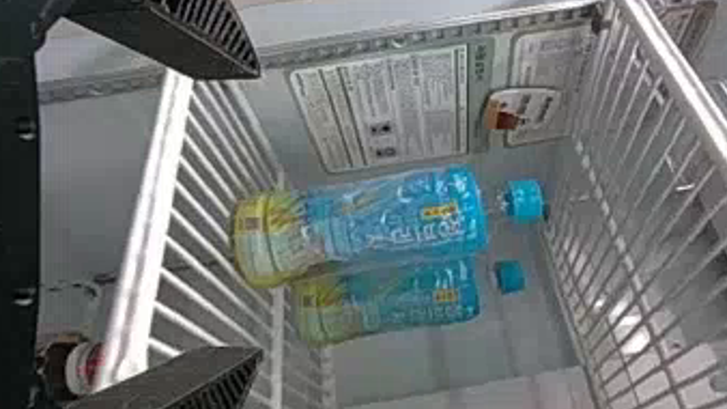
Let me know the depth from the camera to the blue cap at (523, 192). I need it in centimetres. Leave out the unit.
32.5
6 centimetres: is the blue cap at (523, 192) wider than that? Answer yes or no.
No
